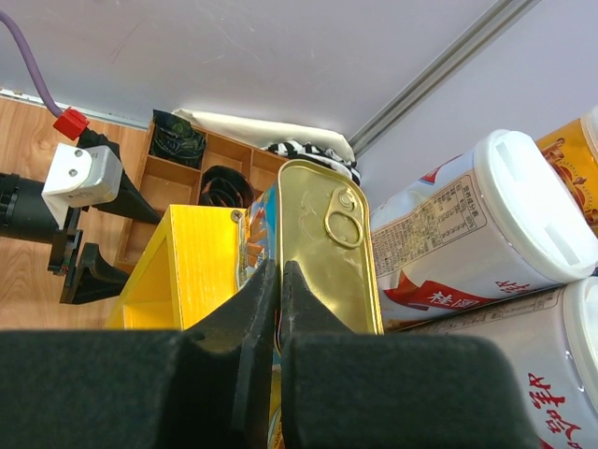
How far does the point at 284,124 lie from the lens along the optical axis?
717 mm

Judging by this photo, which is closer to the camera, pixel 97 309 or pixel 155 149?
pixel 97 309

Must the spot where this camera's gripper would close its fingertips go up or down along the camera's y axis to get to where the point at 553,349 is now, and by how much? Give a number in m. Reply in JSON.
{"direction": "down", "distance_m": 0.024}

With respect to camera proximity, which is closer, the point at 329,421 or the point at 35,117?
the point at 329,421

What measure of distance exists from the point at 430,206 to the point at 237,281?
9.6cm

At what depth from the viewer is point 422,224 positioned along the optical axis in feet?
0.512

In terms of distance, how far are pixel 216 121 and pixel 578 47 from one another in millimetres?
552

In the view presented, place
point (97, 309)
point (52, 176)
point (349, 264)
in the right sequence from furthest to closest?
point (97, 309) > point (52, 176) > point (349, 264)

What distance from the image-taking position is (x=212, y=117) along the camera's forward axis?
0.664 metres

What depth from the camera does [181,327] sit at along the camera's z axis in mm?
163

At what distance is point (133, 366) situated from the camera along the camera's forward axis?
0.032 meters

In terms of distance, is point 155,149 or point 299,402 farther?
point 155,149

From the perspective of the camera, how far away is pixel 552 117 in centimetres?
48.7

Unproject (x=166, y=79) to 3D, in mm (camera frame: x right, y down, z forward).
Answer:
(-212, -234, 592)

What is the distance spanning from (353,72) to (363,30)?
83mm

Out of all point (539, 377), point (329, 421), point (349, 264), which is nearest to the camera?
point (329, 421)

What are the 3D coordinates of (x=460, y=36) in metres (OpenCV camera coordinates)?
(0.271, -0.305, 0.595)

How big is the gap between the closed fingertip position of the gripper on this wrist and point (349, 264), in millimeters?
34

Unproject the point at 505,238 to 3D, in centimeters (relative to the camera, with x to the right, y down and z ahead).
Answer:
(7.3, 0.6, 12.6)

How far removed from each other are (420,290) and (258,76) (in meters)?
0.548

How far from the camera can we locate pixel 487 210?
129mm

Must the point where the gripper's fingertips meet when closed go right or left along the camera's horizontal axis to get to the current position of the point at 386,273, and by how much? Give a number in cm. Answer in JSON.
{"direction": "right", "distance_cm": 4.9}

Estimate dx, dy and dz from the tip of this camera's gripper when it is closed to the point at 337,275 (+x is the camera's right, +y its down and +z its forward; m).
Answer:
(0.024, 0.004, 0.009)

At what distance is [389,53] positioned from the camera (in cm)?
61.1

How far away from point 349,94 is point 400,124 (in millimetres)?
124

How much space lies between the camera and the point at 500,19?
1.810 ft

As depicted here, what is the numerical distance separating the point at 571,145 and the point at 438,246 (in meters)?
0.096
